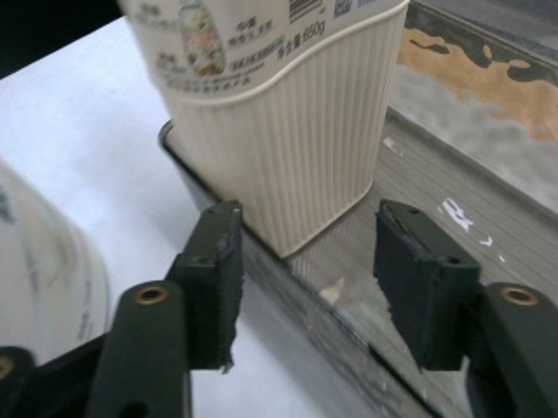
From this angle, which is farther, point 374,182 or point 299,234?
point 374,182

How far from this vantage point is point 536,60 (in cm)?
16.9

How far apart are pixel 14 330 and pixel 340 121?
0.15 m

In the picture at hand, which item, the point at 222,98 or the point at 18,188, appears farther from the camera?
the point at 18,188

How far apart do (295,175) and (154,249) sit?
0.353 ft

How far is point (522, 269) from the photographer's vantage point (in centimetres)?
19.6

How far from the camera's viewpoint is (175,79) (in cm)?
10.6

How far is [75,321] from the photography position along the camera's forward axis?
170mm

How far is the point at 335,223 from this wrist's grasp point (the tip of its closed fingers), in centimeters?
10.7

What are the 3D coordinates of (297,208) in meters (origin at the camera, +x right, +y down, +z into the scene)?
(0.009, 0.000, 0.177)

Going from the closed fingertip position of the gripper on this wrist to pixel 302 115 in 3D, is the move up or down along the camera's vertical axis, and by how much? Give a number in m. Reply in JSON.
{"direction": "up", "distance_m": 0.040}

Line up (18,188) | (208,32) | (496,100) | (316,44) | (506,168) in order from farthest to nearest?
(506,168) → (496,100) → (18,188) → (316,44) → (208,32)

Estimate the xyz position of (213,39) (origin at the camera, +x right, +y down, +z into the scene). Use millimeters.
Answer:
(-16, -43, 95)

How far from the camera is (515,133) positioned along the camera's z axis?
200 millimetres

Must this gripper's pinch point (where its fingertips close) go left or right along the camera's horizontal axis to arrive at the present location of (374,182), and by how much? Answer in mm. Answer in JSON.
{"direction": "right", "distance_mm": 50}

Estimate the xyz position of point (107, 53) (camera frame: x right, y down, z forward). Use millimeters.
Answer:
(-149, -136, 327)

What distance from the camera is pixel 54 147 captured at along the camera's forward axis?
272mm

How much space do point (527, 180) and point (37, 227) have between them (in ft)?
0.82

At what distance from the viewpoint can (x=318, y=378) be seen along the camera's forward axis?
0.580 feet

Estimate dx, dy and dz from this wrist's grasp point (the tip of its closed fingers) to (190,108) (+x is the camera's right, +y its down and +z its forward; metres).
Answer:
(-0.035, -0.037, 0.002)

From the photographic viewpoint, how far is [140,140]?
0.27m

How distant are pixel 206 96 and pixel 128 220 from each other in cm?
14.8

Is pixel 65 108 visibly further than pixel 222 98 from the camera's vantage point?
Yes

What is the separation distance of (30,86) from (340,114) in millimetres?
288

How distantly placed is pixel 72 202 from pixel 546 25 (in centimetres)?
161.1

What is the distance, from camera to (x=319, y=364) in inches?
7.08

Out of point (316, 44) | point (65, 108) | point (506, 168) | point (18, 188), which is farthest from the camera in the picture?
point (65, 108)
